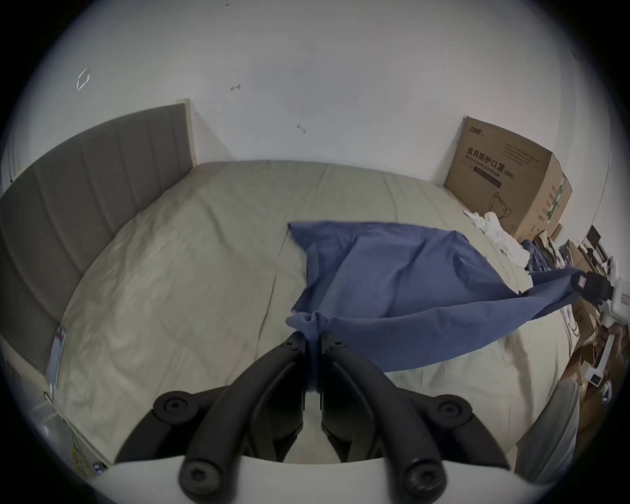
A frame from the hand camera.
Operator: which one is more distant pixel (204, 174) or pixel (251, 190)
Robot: pixel (204, 174)
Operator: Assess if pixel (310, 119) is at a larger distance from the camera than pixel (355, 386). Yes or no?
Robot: yes
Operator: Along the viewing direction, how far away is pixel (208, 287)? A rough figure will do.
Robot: 29cm
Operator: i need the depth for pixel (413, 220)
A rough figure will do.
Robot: 53cm
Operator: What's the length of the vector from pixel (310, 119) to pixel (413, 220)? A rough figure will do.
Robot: 68cm
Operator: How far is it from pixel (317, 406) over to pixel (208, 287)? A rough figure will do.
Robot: 25cm
